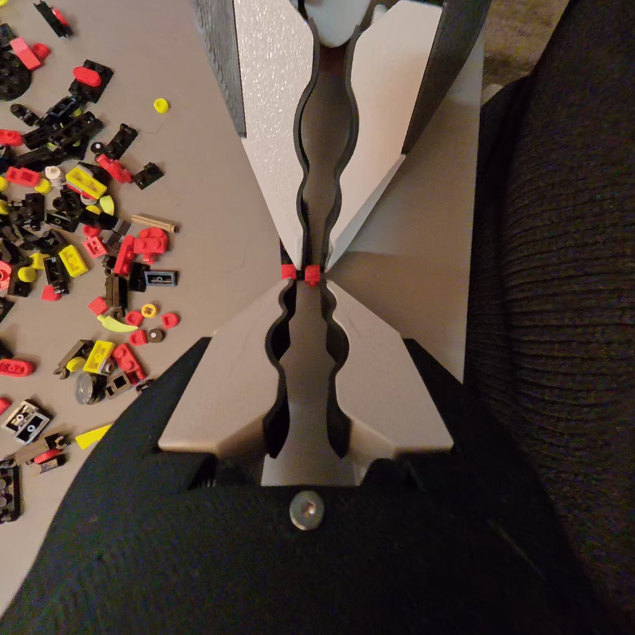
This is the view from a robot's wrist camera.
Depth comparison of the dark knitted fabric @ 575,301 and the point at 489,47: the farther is the point at 489,47.
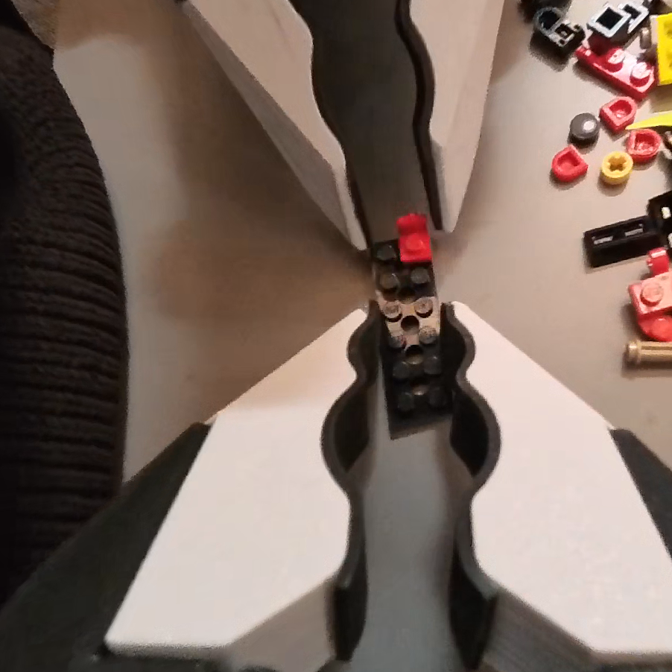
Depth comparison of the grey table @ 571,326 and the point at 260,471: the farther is the grey table @ 571,326.
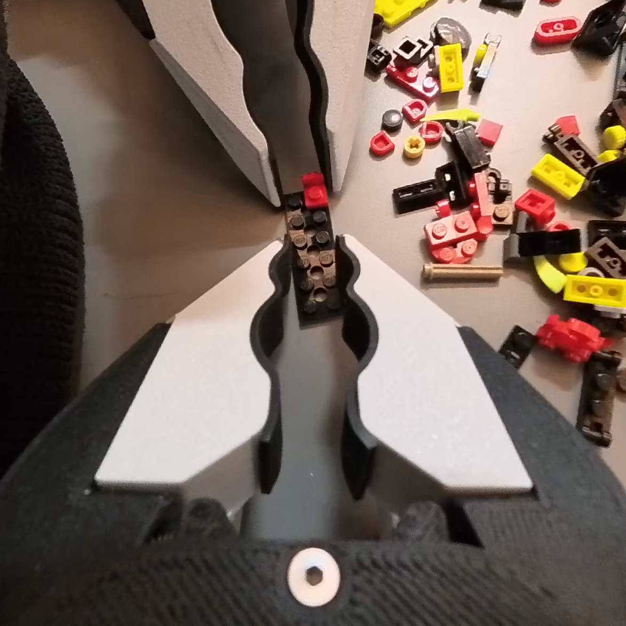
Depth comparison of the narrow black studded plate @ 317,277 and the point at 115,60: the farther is the point at 115,60.
